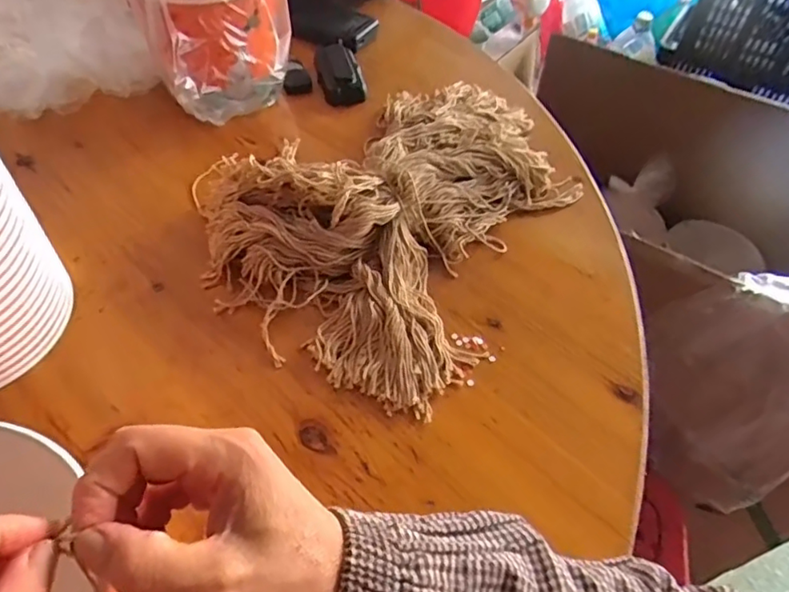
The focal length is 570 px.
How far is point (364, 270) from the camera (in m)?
0.518
